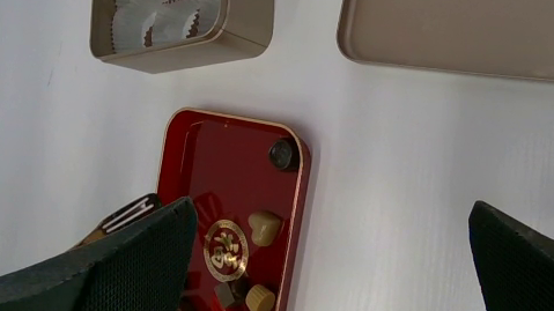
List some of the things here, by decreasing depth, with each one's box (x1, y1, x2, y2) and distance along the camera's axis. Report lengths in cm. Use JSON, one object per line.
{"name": "chocolate candy", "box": [215, 277, 249, 310], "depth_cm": 36.8}
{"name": "chocolate candy", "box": [249, 210, 282, 247], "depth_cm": 36.5}
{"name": "chocolate candy", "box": [268, 138, 300, 171], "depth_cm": 35.6}

